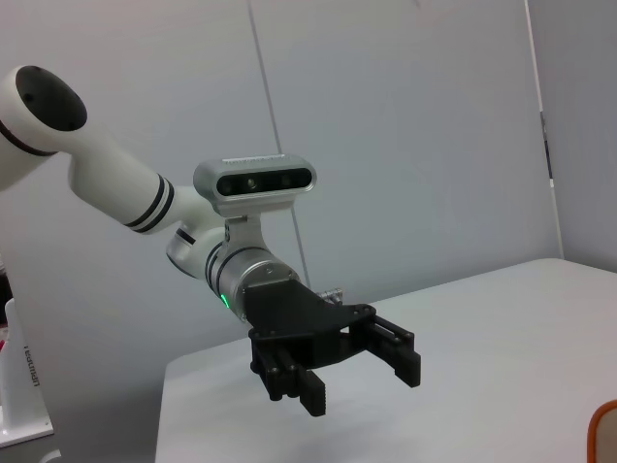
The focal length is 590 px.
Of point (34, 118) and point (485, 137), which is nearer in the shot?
point (34, 118)

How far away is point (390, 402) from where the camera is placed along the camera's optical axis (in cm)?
58.3

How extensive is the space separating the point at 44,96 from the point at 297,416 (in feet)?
1.228

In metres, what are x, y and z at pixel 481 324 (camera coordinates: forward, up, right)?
(0.731, -0.116, 0.215)

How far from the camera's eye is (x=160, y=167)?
84.6 centimetres

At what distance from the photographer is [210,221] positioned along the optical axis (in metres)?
0.589

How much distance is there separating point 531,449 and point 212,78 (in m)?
0.623

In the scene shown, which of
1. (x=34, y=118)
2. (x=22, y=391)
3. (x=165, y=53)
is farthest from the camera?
(x=22, y=391)

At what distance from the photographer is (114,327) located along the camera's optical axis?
0.867 m

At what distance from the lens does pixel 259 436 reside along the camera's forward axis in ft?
1.882

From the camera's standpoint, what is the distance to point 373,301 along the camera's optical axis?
0.932 meters

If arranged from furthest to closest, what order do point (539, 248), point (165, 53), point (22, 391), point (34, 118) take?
point (22, 391)
point (539, 248)
point (165, 53)
point (34, 118)

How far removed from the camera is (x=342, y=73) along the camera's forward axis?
0.870m

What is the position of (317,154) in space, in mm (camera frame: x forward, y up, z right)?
(881, 115, 14)

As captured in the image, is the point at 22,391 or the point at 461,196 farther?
the point at 22,391

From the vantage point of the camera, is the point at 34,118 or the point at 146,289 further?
the point at 146,289

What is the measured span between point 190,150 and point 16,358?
34.62 inches

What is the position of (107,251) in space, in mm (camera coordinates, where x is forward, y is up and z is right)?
(849, -29, -288)

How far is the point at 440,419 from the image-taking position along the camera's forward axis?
1.749 feet

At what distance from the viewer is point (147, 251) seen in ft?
2.813

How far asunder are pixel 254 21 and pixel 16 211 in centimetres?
42.2

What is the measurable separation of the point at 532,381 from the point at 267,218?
452 millimetres

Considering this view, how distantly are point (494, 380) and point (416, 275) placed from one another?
361 mm
